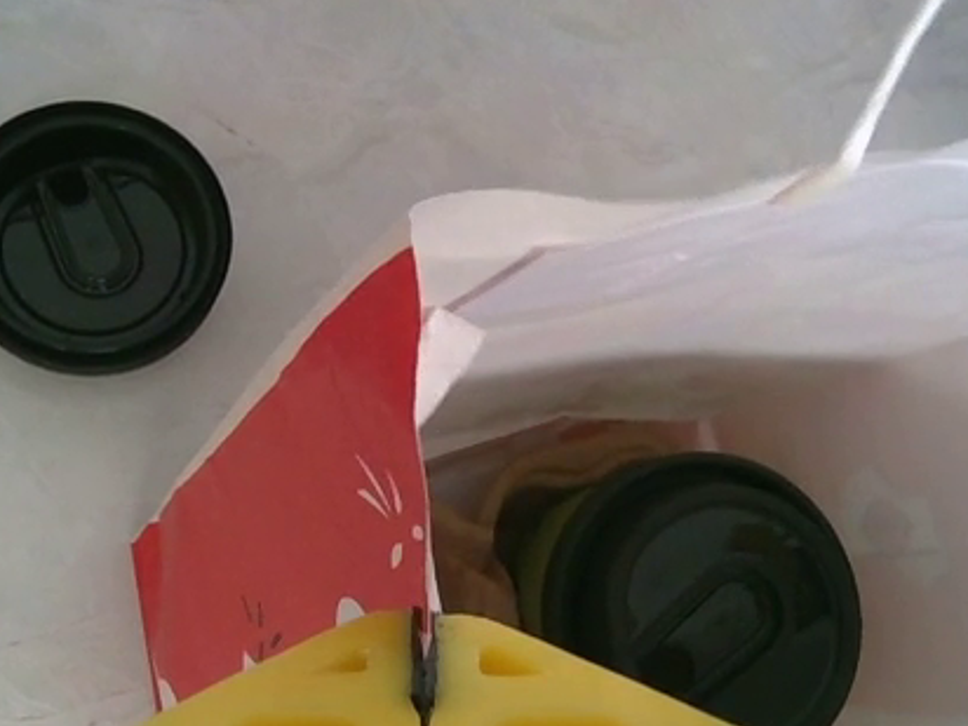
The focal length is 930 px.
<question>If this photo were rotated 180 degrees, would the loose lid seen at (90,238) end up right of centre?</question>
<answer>Yes.</answer>
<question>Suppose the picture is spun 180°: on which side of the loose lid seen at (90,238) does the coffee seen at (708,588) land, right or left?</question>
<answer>Left.</answer>
